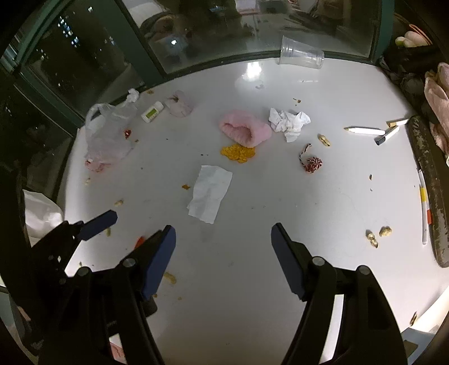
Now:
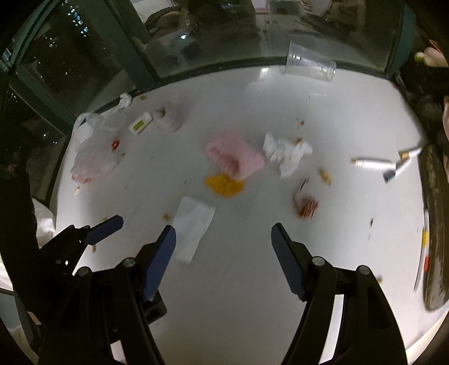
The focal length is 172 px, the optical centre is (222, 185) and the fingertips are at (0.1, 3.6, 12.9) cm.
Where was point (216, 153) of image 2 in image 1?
[229, 126]
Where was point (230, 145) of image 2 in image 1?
[241, 118]
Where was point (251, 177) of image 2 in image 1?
[261, 145]
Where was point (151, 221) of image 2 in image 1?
[171, 193]
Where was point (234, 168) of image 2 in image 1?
[246, 137]
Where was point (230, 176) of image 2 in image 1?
[243, 145]
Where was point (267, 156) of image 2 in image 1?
[273, 126]
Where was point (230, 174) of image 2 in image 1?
[243, 143]
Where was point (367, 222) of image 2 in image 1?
[367, 177]
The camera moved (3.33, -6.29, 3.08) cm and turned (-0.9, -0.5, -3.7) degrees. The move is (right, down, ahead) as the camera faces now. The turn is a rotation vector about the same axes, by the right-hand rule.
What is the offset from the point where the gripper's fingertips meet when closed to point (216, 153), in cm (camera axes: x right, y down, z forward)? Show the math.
Match in image 1: (229, 126)
Lens distortion: too large to triangulate
Depth by eye ≈ 29.2 cm
Right of the camera ≈ -1.1 cm
Down from the camera ≈ -5.6 cm
Offset = (right, down, depth) − fingertips = (-1.1, -5.6, 29.2) − (0.1, 3.6, 12.9) = (-1.2, -9.2, 16.3) cm
Between the fingers? no
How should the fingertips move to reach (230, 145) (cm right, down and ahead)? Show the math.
Match in image 1: (241, 118)
Lens distortion: too large to triangulate
Depth by eye ≈ 27.0 cm
Right of the camera ≈ 1.3 cm
Down from the camera ≈ -6.5 cm
Offset = (right, down, depth) − fingertips = (1.3, -6.5, 27.0) − (0.1, 3.6, 12.9) = (1.2, -10.1, 14.1) cm
Between the fingers? no
